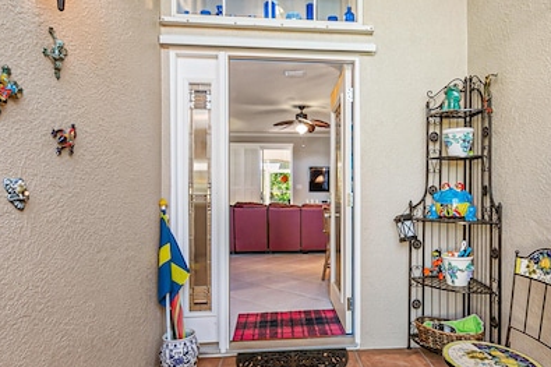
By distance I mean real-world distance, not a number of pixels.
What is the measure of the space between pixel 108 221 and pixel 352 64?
1.85 meters

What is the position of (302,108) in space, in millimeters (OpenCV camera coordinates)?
(525, -1359, 6223)

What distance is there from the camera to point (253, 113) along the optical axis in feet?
22.6

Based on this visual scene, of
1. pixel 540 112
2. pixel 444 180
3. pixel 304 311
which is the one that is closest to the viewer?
pixel 540 112

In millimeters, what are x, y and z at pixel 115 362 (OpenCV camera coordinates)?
(-785, 897, 1912)

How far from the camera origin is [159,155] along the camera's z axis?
8.18 ft

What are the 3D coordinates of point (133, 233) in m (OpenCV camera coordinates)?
(-0.77, 0.28, 2.08)

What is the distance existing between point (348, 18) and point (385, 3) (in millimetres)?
294

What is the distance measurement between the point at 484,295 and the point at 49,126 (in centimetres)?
261

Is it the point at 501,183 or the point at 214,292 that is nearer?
the point at 501,183

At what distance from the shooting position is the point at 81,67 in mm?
1617

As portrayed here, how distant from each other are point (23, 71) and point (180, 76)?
134 centimetres

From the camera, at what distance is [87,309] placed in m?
1.67

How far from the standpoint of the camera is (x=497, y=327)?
6.89 feet

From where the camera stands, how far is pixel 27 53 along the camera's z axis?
4.30 ft

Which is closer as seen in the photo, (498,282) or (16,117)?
(16,117)

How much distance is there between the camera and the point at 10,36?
1.24 m

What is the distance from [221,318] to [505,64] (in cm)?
254

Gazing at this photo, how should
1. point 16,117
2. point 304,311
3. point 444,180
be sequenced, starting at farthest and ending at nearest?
point 304,311 > point 444,180 > point 16,117

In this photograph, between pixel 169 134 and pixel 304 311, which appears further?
pixel 304 311

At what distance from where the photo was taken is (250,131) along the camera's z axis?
29.0ft

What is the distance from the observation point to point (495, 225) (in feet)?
6.86

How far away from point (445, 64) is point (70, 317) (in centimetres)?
267
